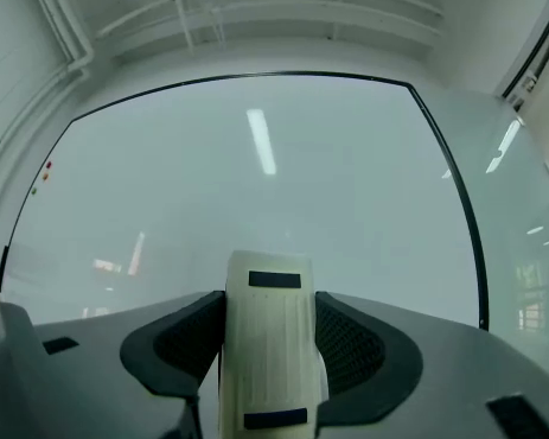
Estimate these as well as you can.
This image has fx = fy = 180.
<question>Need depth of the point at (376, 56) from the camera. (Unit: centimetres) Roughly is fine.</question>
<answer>It's 116 cm away.</answer>
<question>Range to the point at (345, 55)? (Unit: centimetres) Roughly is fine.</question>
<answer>About 114 cm.</answer>
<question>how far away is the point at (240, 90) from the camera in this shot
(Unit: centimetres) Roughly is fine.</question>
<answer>The depth is 31 cm.</answer>
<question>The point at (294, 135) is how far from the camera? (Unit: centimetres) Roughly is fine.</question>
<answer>It's roughly 25 cm from the lens.</answer>
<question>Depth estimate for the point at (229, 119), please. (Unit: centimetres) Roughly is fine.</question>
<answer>Around 28 cm.</answer>
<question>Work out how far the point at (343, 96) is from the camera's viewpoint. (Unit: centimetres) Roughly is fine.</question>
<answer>Close to 28 cm.</answer>
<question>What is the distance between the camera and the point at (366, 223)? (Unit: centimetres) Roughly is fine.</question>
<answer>Close to 20 cm.</answer>
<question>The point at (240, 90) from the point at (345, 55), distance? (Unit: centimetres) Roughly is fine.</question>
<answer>About 160 cm, straight-line.</answer>
